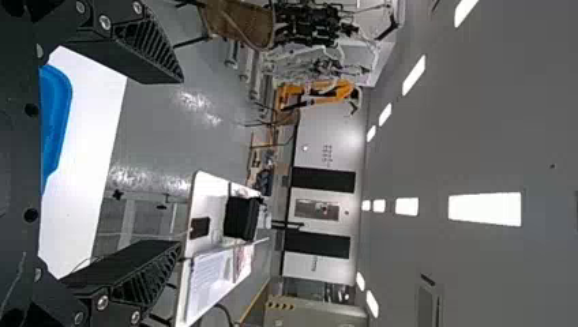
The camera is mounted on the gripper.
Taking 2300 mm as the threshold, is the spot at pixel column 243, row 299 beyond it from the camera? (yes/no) yes
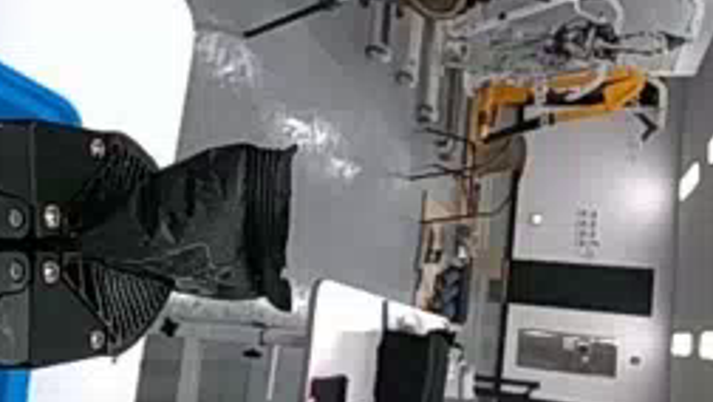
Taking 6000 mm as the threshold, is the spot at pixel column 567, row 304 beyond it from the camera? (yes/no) yes
